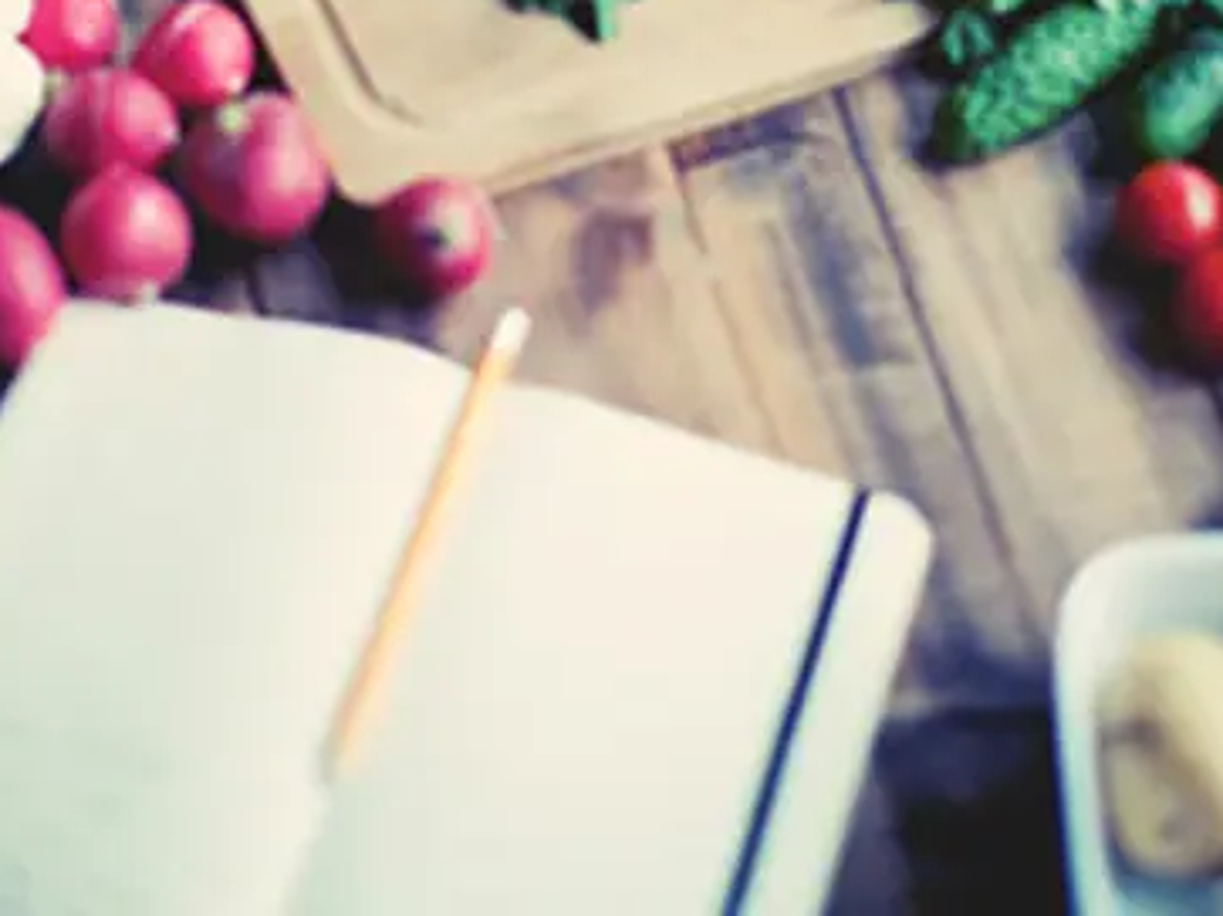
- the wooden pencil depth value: 1.19 metres
